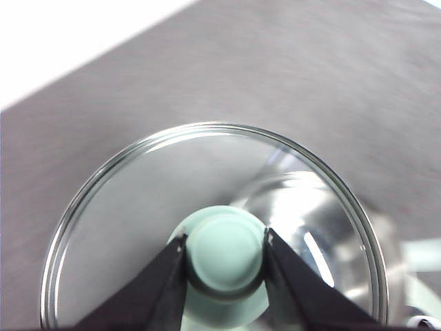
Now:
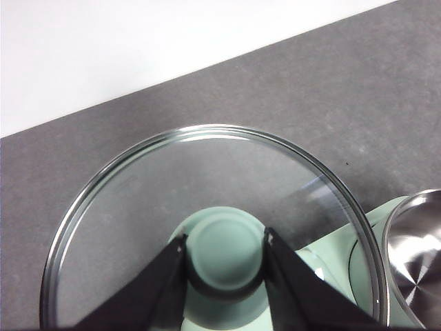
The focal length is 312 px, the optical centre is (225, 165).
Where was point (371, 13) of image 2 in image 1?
out of view
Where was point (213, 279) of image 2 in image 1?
moved
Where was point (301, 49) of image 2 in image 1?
[158, 43]
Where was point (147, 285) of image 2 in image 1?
on the gripper
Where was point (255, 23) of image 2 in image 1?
[92, 24]
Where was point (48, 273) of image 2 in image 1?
moved
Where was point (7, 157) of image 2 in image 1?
out of view
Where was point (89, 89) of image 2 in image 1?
out of view
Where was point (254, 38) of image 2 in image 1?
[100, 40]
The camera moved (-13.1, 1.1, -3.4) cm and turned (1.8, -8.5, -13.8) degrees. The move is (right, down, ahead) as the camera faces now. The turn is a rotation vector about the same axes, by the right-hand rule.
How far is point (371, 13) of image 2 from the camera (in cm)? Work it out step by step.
Match in image 1: out of view, so can't triangulate
Estimated depth ~ 68.5 cm
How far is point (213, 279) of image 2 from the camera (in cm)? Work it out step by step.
Match in image 1: it moved, so can't triangulate
Estimated depth ~ 10.2 cm
